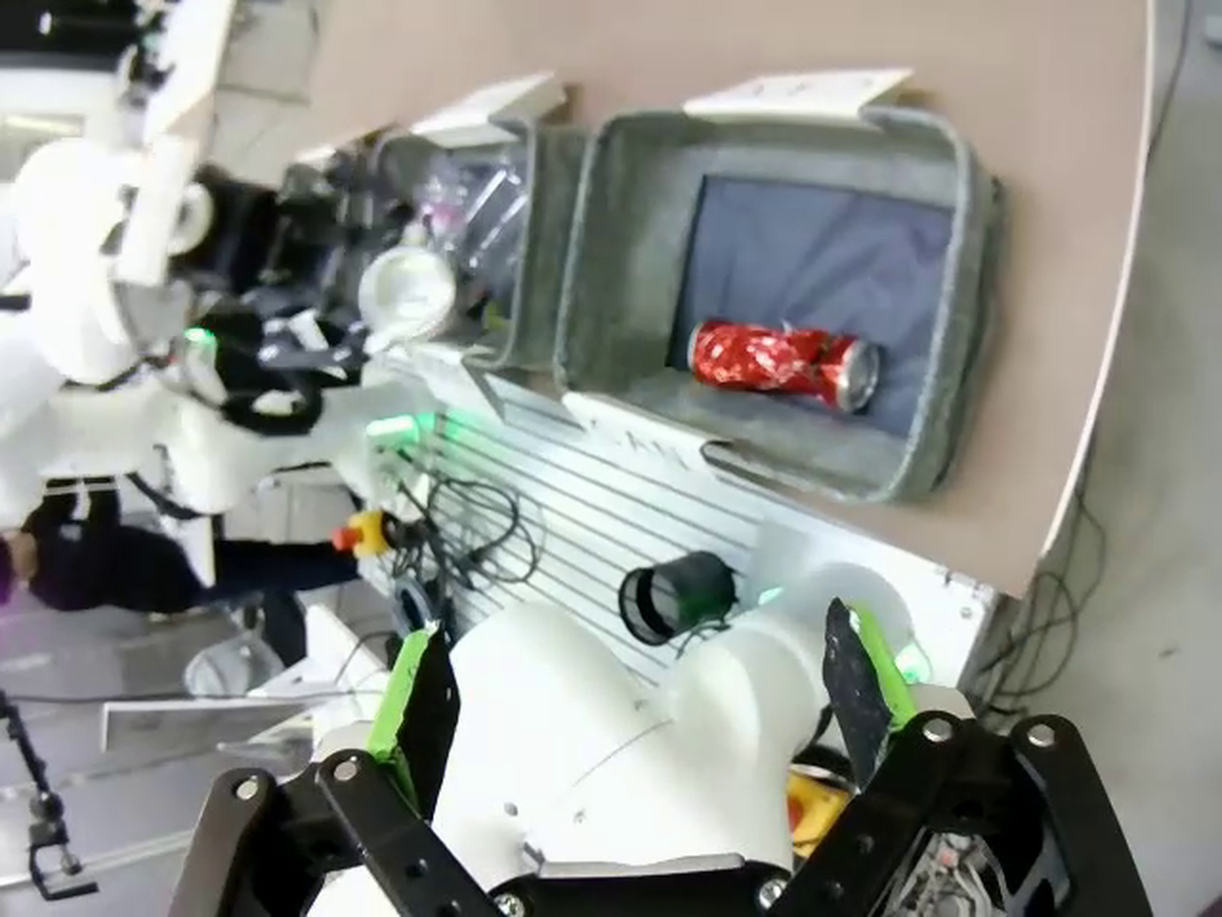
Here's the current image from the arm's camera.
How wide must the gripper open to fit around the crushed red can seen at x=804, y=362? A rough figure will do. Say it as you would aloud.
Answer: four centimetres
How far is the crushed red can seen at x=804, y=362 from where the picture was taken? A rough figure will do. Say it as you would aloud.
Answer: forty-six centimetres
